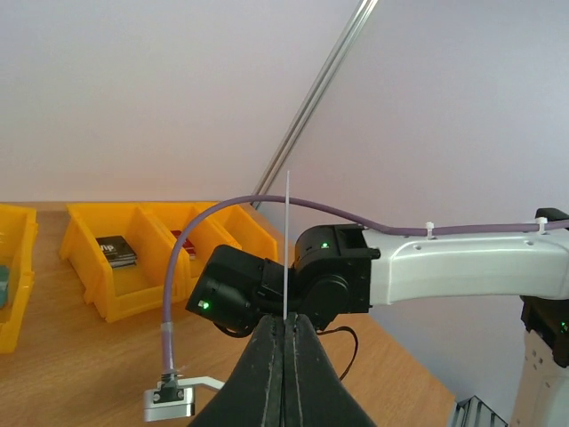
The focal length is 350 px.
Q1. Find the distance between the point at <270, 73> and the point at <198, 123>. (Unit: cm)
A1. 20.2 cm

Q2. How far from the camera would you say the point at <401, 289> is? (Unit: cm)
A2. 29.9 cm

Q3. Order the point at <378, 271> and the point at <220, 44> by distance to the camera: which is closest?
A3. The point at <378, 271>

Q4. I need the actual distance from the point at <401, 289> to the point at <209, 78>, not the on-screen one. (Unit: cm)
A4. 55.2 cm

